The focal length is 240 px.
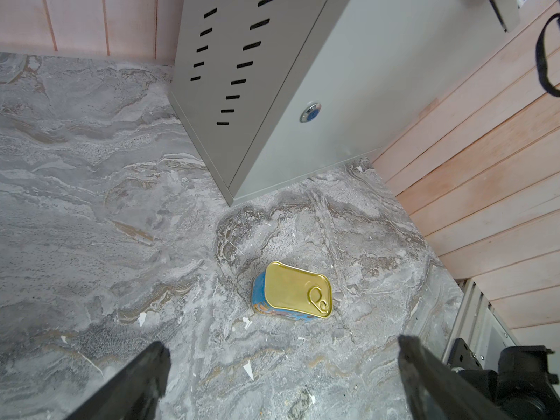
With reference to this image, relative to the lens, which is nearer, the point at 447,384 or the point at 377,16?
the point at 447,384

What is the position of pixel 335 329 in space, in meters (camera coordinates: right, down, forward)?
(0.085, 0.171, 0.355)

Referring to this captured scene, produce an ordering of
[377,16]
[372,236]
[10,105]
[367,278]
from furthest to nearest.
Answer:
[372,236] > [367,278] > [10,105] > [377,16]

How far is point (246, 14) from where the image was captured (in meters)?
0.24

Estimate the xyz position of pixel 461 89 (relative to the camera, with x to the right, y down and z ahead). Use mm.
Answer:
(423, -263, 553)

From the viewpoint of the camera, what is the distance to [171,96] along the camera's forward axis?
395mm

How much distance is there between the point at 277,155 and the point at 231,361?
24.1 cm

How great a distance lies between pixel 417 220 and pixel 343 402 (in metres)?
0.54

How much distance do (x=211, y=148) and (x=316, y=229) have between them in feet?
0.73

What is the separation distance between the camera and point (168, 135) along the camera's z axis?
1.228 feet

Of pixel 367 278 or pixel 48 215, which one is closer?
pixel 48 215

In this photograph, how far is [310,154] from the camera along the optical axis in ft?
1.27

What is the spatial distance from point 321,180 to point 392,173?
1.045 ft

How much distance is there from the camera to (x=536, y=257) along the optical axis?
0.54 metres

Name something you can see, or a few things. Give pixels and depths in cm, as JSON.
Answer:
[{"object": "rectangular tin", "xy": [291, 287], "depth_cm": 29.7}]

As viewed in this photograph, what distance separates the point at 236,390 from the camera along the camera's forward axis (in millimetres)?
259

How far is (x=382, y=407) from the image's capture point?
333mm

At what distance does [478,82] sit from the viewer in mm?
530
